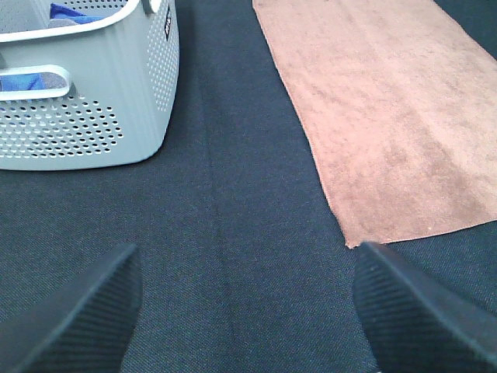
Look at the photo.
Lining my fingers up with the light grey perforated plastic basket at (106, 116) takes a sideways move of 14 centimeters left.
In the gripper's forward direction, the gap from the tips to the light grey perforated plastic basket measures 29 centimeters.
